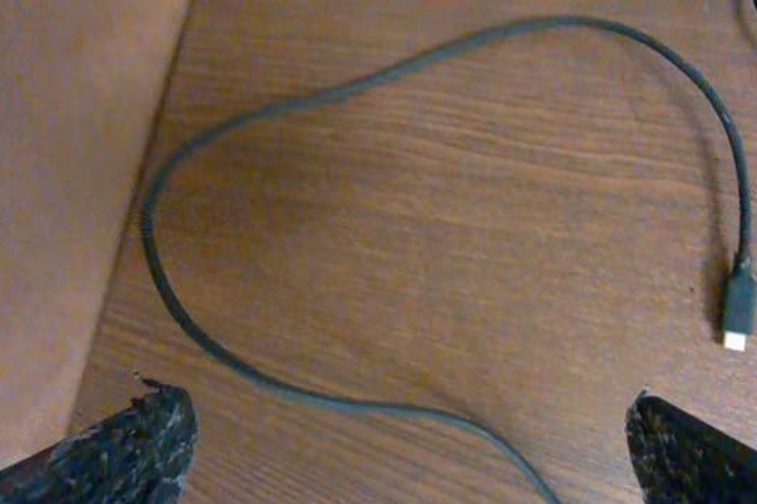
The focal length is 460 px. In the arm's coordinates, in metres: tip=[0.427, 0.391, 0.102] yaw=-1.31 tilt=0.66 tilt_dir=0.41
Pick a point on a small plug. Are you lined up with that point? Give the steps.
Small plug: at (742, 283)
Where the gripper would land if lowered vertically: (447, 379)
Error right in the picture ≈ 0.126 m
Error up in the picture ≈ 0.041 m
Picture right, in the arm's axes = (cos(yaw), sin(yaw)) = (cos(-1.31), sin(-1.31)) = (0.258, -0.966)
Picture up, in the arm's axes = (-sin(yaw), cos(yaw)) = (0.966, 0.258)
Move = error right · picture right + error up · picture up = 0.126 · (0.258, -0.966) + 0.041 · (0.966, 0.258) = (0.072, -0.111) m
Target = tip + move = (0.427, 0.391) + (0.072, -0.111) = (0.499, 0.280) m
Length of the move = √(0.072² + (-0.111)²) = 0.132 m
Lined up (within 0.02 m)? 0.132 ≥ 0.02, so no
